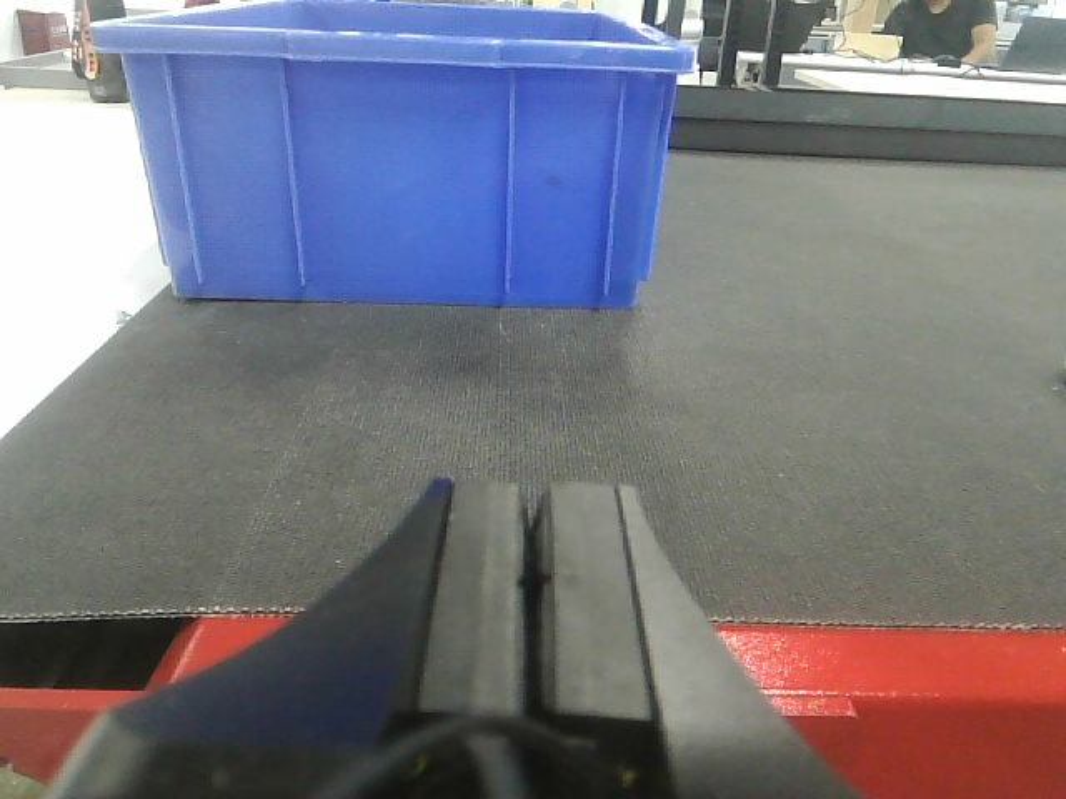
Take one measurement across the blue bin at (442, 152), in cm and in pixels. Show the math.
Actual size ≈ 32.0 cm
Endpoints: (142, 145), (663, 158)
Apparent size = √((663 - 142)² + (158 - 145)²) = 521 px
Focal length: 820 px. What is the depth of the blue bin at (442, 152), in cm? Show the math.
Distance = focal length · actual size / apparent size = 820 · 32.0 / 521 = 50.4 cm
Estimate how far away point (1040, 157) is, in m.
1.080
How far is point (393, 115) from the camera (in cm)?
49.3
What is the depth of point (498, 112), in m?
0.493
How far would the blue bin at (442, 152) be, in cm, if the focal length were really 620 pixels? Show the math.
Distance = focal length · actual size / apparent size = 620 · 32.0 / 521 = 38.1 cm
